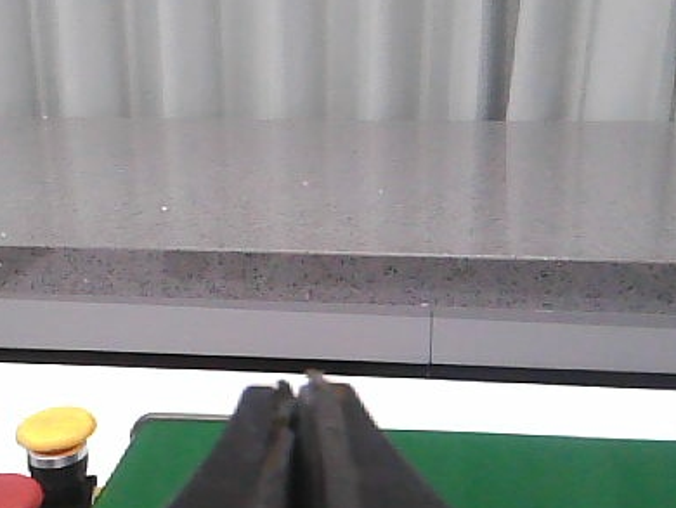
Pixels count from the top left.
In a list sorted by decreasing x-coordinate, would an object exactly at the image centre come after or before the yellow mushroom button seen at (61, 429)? before
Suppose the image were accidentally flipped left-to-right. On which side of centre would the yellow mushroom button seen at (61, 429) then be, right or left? right
